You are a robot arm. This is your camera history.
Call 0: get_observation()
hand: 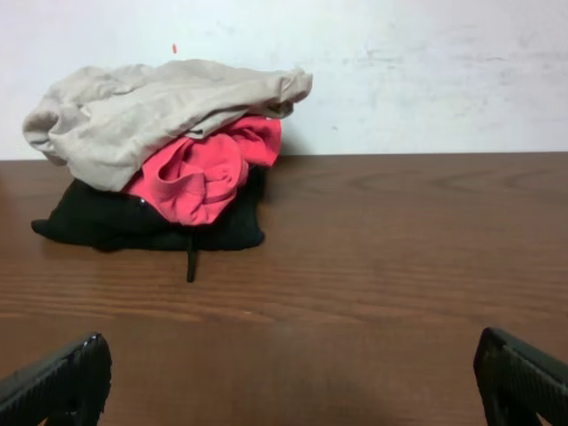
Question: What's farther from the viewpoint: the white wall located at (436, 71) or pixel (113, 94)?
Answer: white wall located at (436, 71)

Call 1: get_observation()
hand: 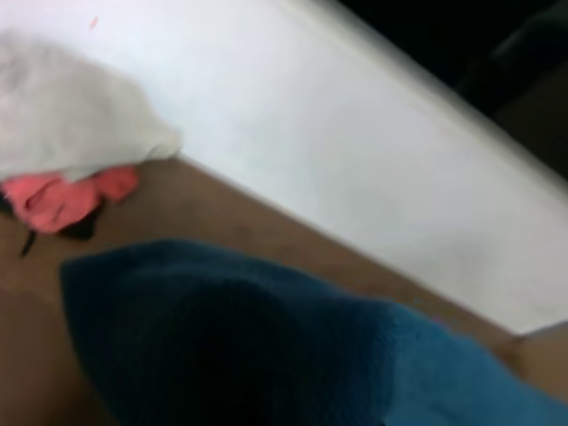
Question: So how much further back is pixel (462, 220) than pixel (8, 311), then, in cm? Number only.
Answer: 31.5

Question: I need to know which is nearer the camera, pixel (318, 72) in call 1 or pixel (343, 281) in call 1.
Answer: pixel (318, 72) in call 1

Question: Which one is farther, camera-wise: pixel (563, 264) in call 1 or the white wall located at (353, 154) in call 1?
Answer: pixel (563, 264) in call 1

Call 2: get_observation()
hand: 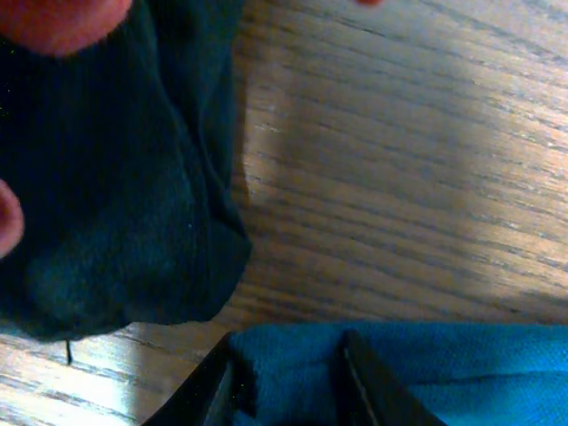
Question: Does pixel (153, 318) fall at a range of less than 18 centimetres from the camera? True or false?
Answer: True

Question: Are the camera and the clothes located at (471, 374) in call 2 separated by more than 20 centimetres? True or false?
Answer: False

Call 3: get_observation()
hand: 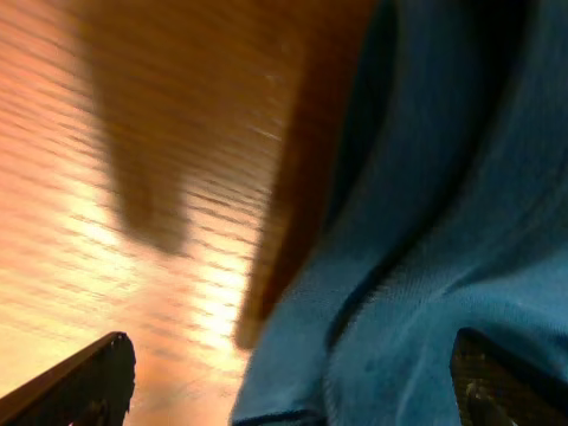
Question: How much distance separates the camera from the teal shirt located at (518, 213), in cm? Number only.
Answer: 11.9

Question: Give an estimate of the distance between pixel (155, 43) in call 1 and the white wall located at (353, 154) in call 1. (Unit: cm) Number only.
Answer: 37.8

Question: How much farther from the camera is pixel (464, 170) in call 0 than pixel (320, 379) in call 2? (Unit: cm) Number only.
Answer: 45.7

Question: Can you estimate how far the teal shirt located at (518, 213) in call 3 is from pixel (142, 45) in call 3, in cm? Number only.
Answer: 11.8

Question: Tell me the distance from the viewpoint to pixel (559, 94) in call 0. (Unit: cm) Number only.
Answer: 54.8

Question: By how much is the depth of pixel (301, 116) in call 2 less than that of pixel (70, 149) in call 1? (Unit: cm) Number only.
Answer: 36.5

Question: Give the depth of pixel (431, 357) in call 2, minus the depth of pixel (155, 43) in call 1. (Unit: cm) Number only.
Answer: -49.9

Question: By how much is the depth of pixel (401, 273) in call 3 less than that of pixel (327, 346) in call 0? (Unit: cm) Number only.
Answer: 17.7

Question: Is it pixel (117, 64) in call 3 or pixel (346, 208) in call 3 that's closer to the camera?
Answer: pixel (117, 64) in call 3

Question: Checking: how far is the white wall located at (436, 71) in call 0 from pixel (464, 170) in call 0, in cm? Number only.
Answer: 14.7

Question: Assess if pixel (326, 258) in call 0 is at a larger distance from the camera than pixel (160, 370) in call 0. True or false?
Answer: True

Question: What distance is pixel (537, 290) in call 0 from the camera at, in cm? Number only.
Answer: 34.0

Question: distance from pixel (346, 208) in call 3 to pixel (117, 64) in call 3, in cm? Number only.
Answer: 7.3

